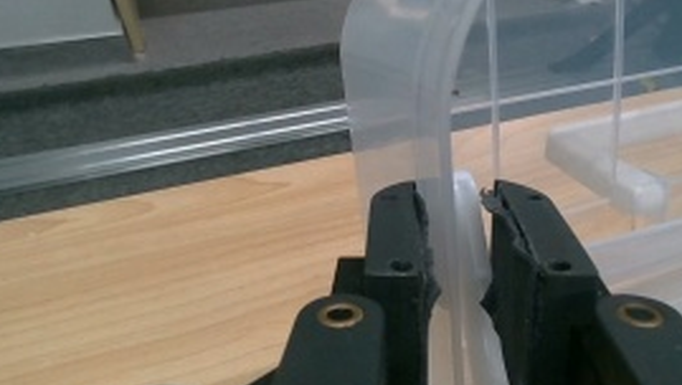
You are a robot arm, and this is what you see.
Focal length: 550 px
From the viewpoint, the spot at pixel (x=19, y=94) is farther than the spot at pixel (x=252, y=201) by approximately 880 mm.
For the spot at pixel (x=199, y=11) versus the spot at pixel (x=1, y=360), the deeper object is the spot at pixel (x=199, y=11).
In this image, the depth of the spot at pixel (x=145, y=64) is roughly 1317 mm.
